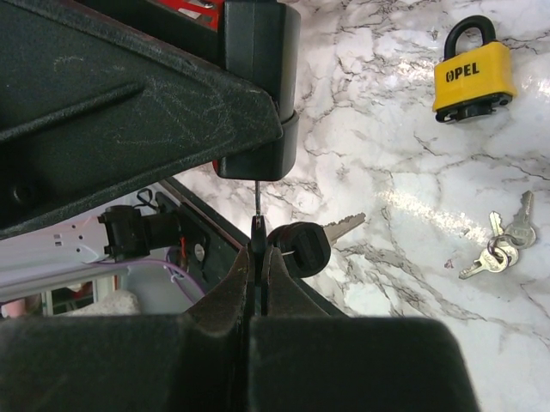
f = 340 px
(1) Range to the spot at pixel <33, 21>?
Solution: 76 millimeters.
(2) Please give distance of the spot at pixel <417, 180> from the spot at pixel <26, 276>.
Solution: 823 millimeters.
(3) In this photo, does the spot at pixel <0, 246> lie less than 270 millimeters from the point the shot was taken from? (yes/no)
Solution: No.
